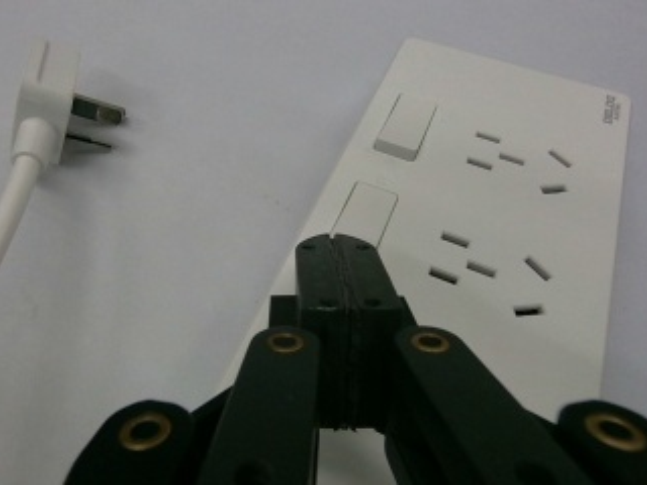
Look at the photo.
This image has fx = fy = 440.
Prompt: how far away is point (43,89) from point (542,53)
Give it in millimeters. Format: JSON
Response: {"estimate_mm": 212}

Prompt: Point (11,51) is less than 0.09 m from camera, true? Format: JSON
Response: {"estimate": false}

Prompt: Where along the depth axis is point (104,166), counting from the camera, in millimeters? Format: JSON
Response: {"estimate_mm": 166}

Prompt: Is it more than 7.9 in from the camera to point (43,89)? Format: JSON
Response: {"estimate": false}

